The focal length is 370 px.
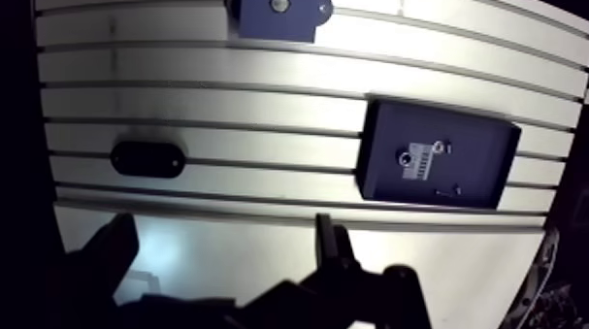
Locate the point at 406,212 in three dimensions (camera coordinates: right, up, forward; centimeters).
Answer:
(15.8, -6.7, 50.8)

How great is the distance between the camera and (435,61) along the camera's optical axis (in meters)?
0.42

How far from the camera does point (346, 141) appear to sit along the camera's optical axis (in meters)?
0.46

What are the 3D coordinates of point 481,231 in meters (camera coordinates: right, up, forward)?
(0.291, -0.101, 0.518)

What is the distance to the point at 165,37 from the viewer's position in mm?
405

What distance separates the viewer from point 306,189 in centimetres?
48.9

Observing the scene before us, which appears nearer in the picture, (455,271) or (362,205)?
(362,205)

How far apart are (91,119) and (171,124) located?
11.7cm

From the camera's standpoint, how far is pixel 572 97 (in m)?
0.45

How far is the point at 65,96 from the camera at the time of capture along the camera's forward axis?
0.42 metres

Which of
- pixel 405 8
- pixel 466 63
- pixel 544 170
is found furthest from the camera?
pixel 544 170

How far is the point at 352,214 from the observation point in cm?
50.6

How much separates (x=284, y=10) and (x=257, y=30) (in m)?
0.03

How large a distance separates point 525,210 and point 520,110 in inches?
6.82

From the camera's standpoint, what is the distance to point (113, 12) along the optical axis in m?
0.39

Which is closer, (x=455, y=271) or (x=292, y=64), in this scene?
(x=292, y=64)

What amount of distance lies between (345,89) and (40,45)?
40.9 cm

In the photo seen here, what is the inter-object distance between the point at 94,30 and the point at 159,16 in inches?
3.54

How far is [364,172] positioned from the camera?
457mm

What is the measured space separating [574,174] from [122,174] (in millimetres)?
2076

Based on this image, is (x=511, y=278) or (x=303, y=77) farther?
(x=511, y=278)

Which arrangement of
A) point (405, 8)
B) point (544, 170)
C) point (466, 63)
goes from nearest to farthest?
point (405, 8), point (466, 63), point (544, 170)

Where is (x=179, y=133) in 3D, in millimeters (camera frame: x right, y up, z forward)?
(-144, 40, 454)
